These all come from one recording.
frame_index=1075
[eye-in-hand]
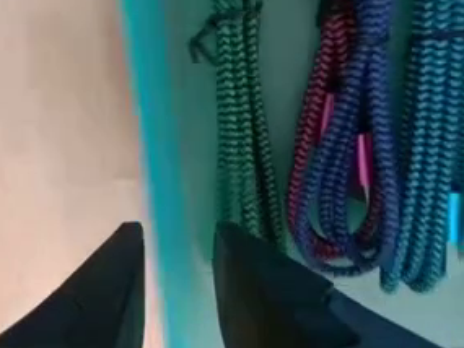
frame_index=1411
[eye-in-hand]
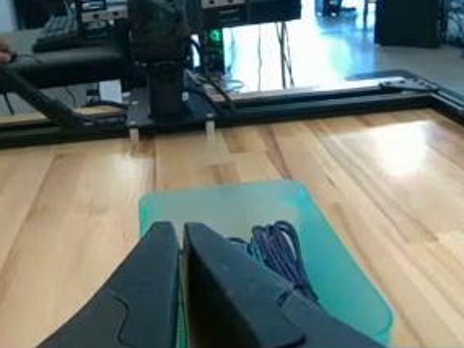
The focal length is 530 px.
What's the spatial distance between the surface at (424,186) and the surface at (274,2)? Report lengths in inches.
~28 in
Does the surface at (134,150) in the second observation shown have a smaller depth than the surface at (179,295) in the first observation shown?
no
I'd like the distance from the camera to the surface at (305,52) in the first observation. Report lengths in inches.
~6 in
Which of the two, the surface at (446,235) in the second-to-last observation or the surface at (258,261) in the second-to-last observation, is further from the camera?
the surface at (446,235) in the second-to-last observation
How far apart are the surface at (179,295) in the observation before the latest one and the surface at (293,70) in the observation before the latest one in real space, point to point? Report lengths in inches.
~3 in
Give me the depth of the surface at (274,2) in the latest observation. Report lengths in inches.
~46 in
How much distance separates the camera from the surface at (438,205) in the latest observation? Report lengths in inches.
~21 in
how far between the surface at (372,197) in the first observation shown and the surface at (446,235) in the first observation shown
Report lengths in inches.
~1 in
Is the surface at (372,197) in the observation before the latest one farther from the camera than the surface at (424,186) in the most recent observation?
no
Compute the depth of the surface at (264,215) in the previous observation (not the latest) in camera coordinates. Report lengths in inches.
~7 in
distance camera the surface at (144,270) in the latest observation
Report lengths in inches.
~3 in
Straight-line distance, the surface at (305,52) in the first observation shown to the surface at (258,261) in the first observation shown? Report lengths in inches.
~4 in
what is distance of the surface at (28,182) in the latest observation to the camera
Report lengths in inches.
~24 in
